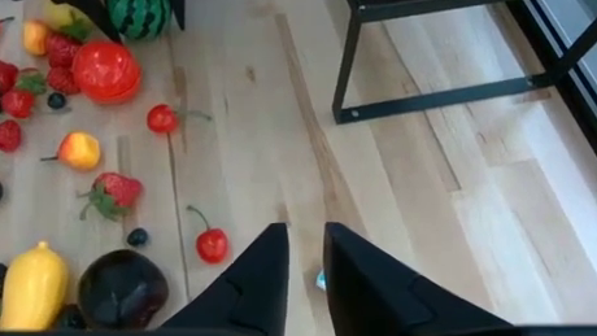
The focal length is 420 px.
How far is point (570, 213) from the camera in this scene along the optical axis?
35.0 centimetres

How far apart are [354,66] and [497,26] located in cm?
15.7

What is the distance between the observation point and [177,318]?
0.060m

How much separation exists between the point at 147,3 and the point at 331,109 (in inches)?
7.37

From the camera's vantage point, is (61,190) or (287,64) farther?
(287,64)

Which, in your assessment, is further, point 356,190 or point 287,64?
point 287,64

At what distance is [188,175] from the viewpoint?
1.131 feet

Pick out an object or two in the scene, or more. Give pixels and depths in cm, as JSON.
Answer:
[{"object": "cherry", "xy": [210, 244], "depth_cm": 30.3}]

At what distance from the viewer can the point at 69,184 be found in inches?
13.16

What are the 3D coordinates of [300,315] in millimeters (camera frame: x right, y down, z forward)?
(1, 106, 302)

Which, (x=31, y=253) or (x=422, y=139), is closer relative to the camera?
(x=31, y=253)

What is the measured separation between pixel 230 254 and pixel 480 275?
0.621ft

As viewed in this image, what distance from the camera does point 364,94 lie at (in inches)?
15.37

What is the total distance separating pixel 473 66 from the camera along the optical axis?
41.2 centimetres

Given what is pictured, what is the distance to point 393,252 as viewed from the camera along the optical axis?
1.075ft

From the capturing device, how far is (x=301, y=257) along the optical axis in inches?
12.62

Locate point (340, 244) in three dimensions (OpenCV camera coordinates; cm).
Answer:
(0.9, 1.6, 9.1)
